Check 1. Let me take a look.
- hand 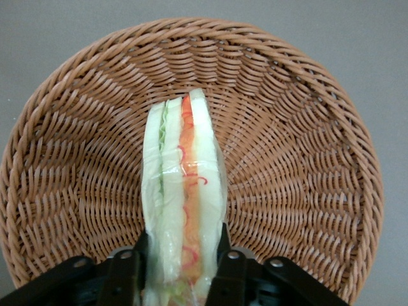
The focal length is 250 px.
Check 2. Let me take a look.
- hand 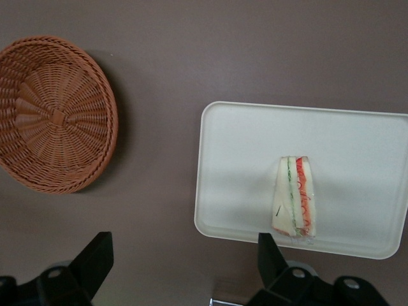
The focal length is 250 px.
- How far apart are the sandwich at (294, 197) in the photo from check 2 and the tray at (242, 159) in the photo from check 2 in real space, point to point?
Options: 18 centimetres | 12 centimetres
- 12 centimetres
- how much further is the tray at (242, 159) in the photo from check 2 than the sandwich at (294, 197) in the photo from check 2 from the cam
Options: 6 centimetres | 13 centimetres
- 6 centimetres
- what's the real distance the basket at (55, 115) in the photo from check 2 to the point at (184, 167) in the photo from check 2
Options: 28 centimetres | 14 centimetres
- 28 centimetres
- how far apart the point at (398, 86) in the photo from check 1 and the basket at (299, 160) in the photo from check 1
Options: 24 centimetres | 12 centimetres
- 12 centimetres
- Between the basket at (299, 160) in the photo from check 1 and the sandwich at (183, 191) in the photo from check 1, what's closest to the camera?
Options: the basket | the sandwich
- the sandwich
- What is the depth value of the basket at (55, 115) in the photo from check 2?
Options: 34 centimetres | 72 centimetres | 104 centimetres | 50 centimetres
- 50 centimetres
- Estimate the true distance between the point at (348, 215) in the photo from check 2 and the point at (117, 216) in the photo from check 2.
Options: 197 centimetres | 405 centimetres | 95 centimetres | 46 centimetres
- 46 centimetres
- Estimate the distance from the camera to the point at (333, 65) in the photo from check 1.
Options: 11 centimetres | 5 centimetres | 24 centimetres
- 24 centimetres
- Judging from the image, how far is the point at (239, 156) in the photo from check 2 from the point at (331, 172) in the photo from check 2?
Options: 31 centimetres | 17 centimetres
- 17 centimetres
